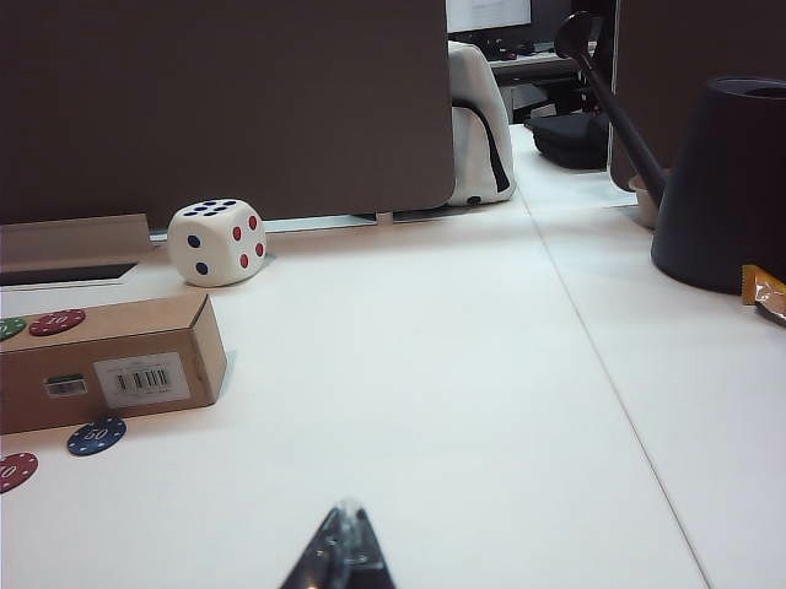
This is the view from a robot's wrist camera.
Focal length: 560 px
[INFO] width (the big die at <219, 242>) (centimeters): 11
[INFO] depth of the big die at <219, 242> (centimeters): 61
